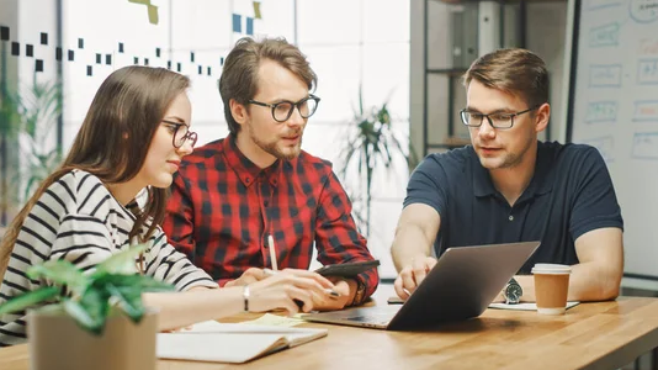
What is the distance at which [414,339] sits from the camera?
1666mm

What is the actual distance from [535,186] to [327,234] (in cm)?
56

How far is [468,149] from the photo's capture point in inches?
105

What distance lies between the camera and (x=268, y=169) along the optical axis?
252cm

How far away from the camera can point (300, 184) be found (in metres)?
2.56

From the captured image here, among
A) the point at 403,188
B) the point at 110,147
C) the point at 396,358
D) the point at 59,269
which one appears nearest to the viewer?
the point at 59,269

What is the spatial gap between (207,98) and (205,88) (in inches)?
3.7

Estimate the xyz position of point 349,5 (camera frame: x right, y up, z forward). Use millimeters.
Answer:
(121, 1064, 5734)

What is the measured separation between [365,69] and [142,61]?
248 cm

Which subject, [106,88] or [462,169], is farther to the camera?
[462,169]

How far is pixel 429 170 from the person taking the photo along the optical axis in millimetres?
2584

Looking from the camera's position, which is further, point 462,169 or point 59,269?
point 462,169

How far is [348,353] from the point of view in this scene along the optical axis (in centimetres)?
152

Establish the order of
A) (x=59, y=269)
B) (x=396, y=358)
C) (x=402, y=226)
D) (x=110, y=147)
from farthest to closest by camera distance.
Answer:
(x=402, y=226) > (x=110, y=147) > (x=396, y=358) > (x=59, y=269)

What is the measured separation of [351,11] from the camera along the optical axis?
18.8 feet

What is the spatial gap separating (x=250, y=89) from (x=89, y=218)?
2.95ft

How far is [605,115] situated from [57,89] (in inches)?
85.7

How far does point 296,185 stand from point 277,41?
0.39 metres

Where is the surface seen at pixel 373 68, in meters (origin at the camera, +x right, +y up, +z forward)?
(0.26, 0.69, 5.69)

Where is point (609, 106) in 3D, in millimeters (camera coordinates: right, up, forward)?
(1140, 318, 3928)

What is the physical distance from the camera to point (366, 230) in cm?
534

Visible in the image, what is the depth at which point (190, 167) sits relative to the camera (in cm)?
248
